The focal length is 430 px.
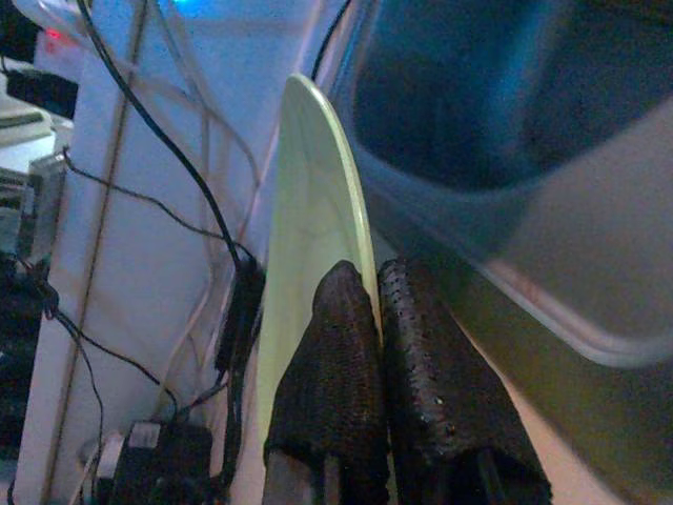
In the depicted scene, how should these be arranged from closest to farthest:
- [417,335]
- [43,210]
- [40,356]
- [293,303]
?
[417,335] < [293,303] < [43,210] < [40,356]

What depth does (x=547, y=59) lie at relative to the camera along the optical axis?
39.2 cm

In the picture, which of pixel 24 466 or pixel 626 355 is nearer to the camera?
pixel 626 355

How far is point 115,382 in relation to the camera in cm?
57.6

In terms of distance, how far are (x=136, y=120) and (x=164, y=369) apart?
329 millimetres

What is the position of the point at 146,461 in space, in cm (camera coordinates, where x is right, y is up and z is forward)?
(-24.5, -26.5, 54.0)

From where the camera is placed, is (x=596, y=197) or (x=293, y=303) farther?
(x=293, y=303)

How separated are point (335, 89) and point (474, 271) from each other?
0.327 m

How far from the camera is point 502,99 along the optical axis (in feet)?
1.336

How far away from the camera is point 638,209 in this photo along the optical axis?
0.100 m

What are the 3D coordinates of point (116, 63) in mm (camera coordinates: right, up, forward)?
(-222, 189, 421)

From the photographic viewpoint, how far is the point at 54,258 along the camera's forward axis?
48.2 centimetres

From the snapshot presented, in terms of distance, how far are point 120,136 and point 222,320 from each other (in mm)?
251

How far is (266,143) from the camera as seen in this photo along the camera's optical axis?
19.75 inches

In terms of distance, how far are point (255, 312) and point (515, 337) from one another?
1.380 ft

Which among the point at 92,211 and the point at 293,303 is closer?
the point at 293,303

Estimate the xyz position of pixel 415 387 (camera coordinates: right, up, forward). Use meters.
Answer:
(0.011, -0.019, 0.060)

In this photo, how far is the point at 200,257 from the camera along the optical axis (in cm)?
52.5

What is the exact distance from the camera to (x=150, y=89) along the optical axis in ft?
1.456

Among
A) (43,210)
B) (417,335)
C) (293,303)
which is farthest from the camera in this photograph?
(43,210)

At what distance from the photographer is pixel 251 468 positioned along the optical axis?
371 mm

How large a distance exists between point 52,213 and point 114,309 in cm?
14.1
